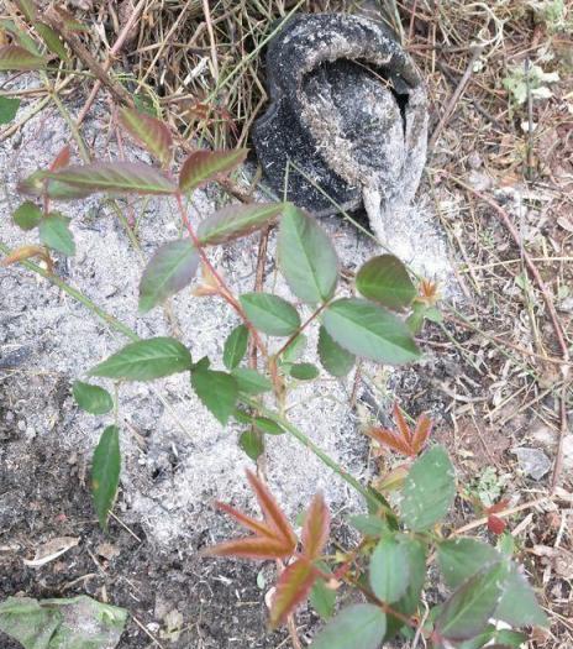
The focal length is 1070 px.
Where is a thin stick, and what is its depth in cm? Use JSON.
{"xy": [456, 97], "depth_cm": 83.4}
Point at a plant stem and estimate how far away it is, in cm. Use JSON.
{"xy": [315, 451], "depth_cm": 49.7}
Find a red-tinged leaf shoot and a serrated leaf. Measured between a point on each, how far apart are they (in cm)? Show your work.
Red-tinged leaf shoot: at (252, 549), depth ≈ 39.3 cm
Serrated leaf: at (114, 178), depth ≈ 41.4 cm
Gap in the image plane ≈ 14.9 cm
Depth gap = 41.4 - 39.3 = 2.1 cm
Straight-line distance = √(gap in the image plane² + depth gap²) = √(14.9² + 2.1²) = 15.0 cm
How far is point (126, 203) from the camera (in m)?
0.721
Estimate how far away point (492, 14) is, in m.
0.842
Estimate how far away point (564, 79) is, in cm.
87.5
